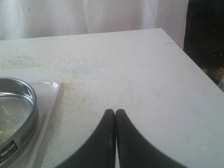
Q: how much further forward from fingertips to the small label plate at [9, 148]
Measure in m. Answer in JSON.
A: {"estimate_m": 0.093}
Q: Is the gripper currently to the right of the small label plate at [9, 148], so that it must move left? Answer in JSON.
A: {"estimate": true}
